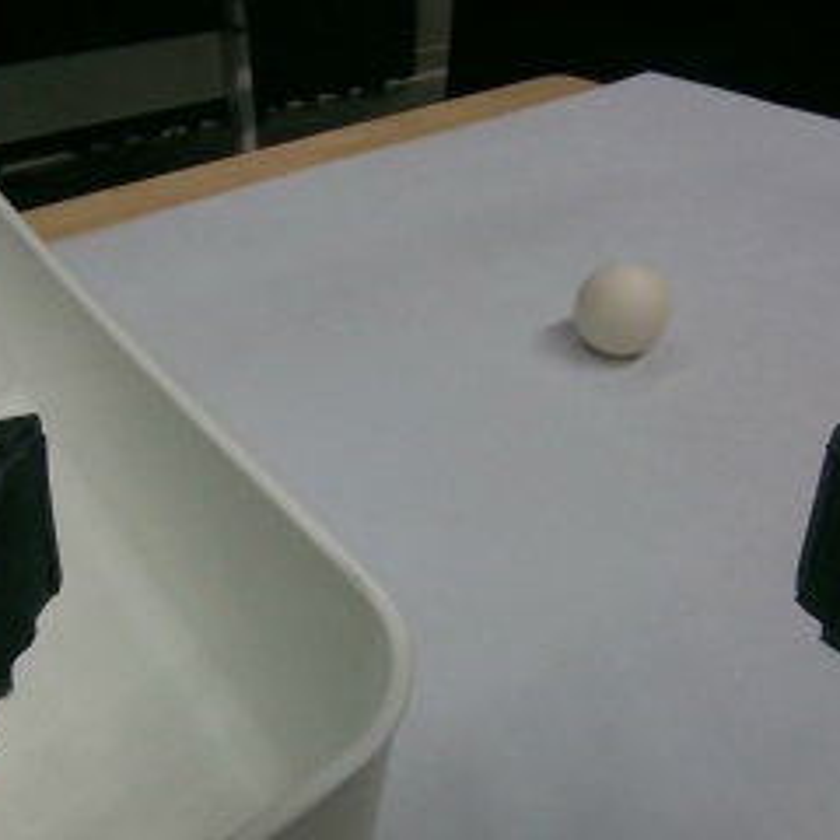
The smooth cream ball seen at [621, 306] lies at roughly 0.314 m from the camera.
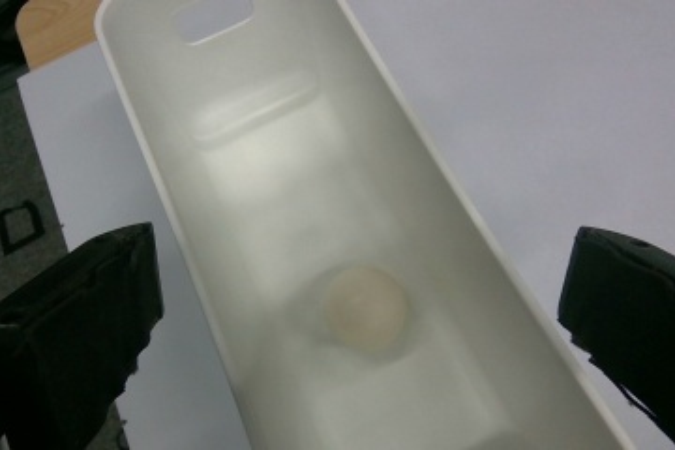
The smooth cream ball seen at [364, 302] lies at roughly 0.218 m from the camera.
